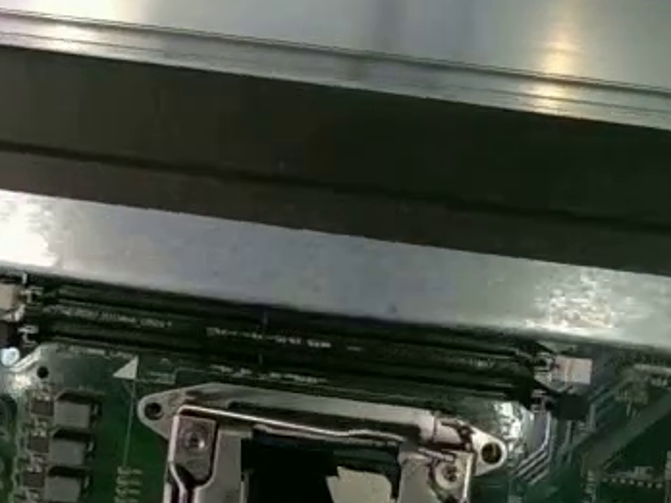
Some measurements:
### Depth estimate for pixel [386, 492], please. Report lengths in inches.
8.5 in

### depth of pixel [213, 500]
Report lengths in inches.
8.3 in

### Relative to the camera, is pixel [267, 137] farther off than pixel [600, 413]? Yes or no?
no

### How far is pixel [469, 70] from where the picture was taken, in inches?
9.8 in

### Estimate how far from the lens pixel [633, 369] is. Report lengths in inches.
9.0 in

### Tell me how far it is between pixel [267, 137] and pixel [213, 500]. Report lengths in inches.
6.6 in

### Measure the straight-line distance from pixel [592, 37] to pixel [600, 413]. Report lengths in inches.
4.6 in

### What's the camera's distance to pixel [592, 37], in inches?
9.9 in

